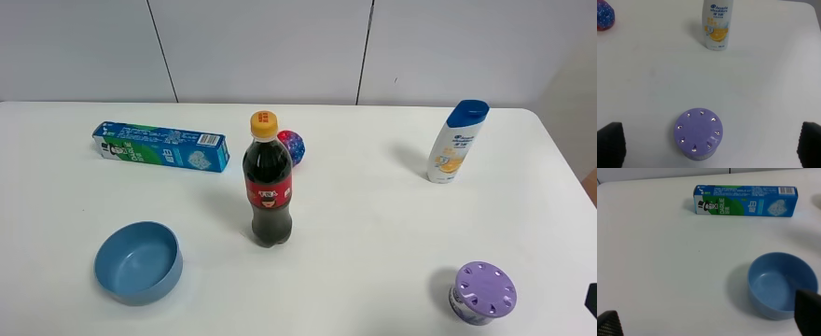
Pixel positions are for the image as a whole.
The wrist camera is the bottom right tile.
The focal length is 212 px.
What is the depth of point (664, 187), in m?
0.622
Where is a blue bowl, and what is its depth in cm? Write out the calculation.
Pixel: (782, 285)
Opposite edges: (755, 307), (801, 260)
Size in the image = √((801 − 755)² + (307 − 260)²) = 66 px
True size ≈ 11.7 cm
Distance = focal length × true size ÷ size in the image = 212 × 11.7 ÷ 66 = 37.6 cm
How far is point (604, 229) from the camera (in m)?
0.523
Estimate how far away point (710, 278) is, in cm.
42.0
